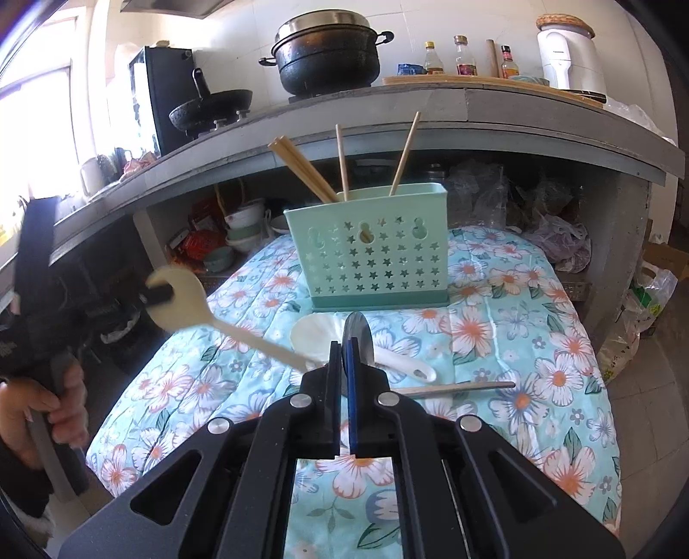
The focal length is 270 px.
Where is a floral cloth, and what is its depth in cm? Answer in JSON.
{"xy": [510, 323], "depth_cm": 26.0}
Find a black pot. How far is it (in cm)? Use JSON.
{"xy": [333, 57], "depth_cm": 44.4}
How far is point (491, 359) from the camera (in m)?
0.229
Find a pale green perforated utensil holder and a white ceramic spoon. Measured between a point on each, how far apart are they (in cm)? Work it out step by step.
Pale green perforated utensil holder: pixel (374, 251), depth ≈ 30.0 cm
White ceramic spoon: pixel (312, 334), depth ≈ 30.1 cm
Gap in the image plane ≈ 12.0 cm
Depth gap = 30.1 - 30.0 = 0.1 cm
Straight-line distance = √(gap in the image plane² + depth gap²) = √(12.0² + 0.1²) = 12.0 cm
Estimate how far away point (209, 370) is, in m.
0.275
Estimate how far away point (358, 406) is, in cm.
7.9
